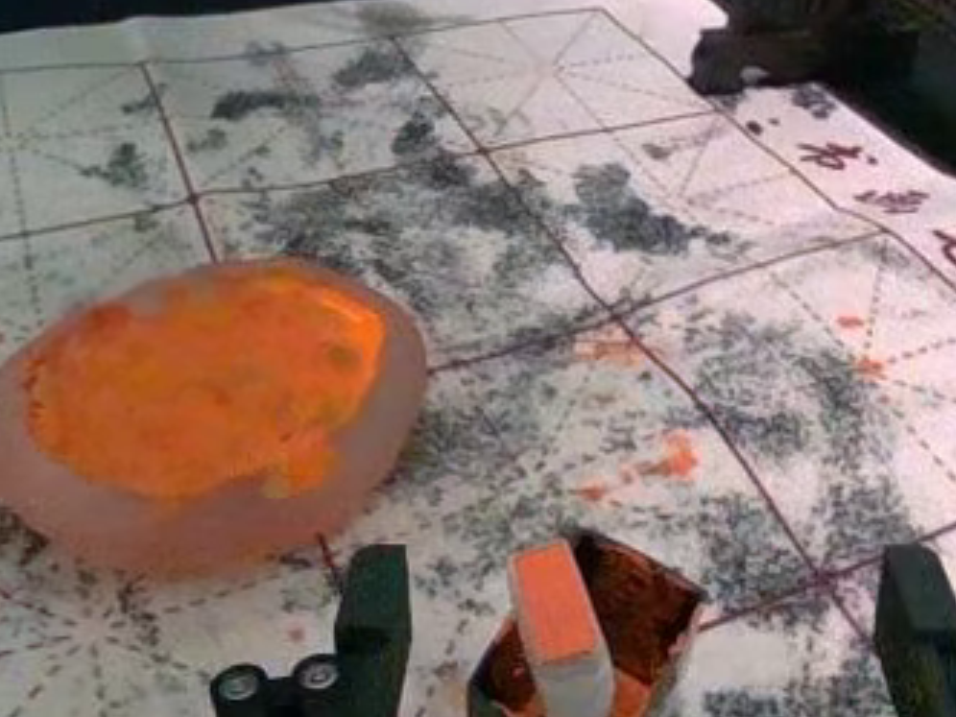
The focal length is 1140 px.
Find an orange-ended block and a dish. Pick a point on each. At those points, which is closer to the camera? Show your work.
Orange-ended block: at (562, 634), depth ≈ 15.4 cm
Dish: at (211, 413), depth ≈ 26.4 cm
Depths: 15.4 < 26.4
Closer to the camera: orange-ended block
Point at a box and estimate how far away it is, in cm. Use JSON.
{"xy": [657, 614], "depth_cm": 20.4}
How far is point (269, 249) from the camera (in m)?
0.339
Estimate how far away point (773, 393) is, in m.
0.299
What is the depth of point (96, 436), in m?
0.252
